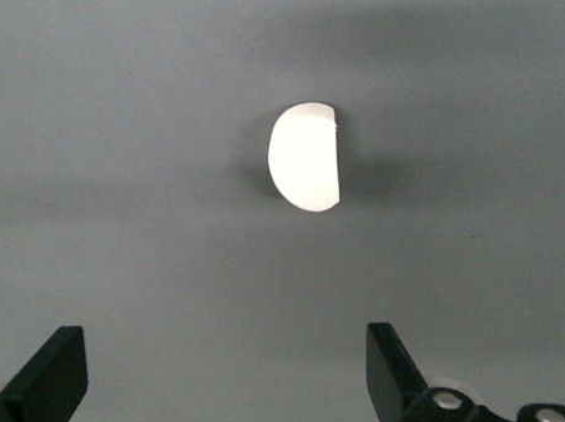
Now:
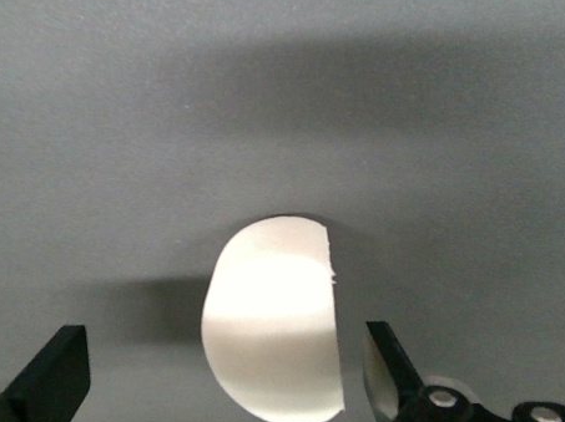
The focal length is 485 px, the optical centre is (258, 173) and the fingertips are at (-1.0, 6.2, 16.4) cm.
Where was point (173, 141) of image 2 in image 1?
[254, 62]
